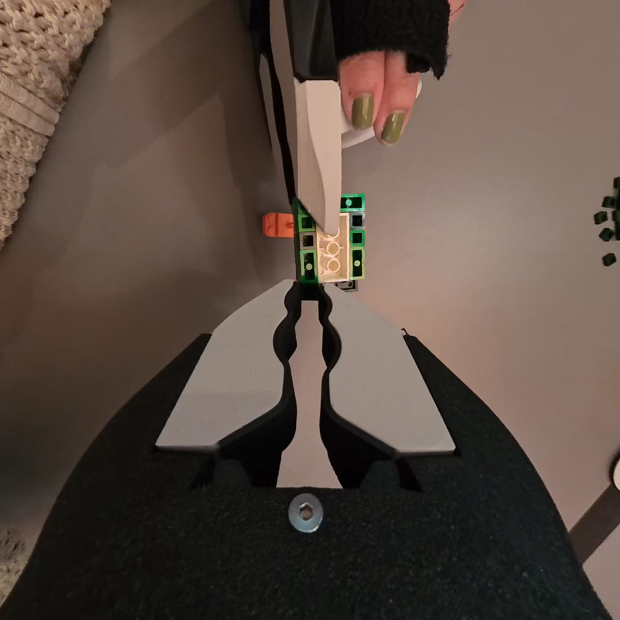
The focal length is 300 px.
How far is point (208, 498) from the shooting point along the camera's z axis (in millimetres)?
51

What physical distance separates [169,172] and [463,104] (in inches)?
8.23

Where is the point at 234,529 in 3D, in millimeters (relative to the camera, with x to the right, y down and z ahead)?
(-12, 35, 47)

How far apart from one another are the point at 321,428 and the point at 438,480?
0.031 meters

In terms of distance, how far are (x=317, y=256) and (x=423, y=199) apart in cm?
12.9

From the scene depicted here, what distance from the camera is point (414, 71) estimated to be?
10.9 centimetres

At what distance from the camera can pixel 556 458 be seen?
0.288 metres

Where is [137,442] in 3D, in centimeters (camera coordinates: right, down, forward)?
(-3.7, 2.9, 6.4)

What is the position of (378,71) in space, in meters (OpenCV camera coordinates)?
(0.025, -0.088, 0.108)

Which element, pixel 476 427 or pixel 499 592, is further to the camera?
pixel 476 427

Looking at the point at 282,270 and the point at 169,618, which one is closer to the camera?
the point at 169,618

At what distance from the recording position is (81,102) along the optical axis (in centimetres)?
18.2

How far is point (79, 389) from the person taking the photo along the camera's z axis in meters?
0.221

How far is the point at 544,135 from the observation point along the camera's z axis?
0.717 feet

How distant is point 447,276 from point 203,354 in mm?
208

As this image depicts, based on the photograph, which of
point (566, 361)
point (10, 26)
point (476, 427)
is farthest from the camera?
point (566, 361)

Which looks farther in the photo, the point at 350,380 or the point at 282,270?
the point at 282,270

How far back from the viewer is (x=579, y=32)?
20.5 centimetres

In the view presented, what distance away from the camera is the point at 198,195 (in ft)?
0.662

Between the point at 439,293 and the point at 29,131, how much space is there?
280 millimetres

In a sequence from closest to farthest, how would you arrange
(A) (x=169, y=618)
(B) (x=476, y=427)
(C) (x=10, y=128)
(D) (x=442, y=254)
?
(A) (x=169, y=618) < (B) (x=476, y=427) < (C) (x=10, y=128) < (D) (x=442, y=254)

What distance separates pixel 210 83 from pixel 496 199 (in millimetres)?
218

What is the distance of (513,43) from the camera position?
0.663 feet
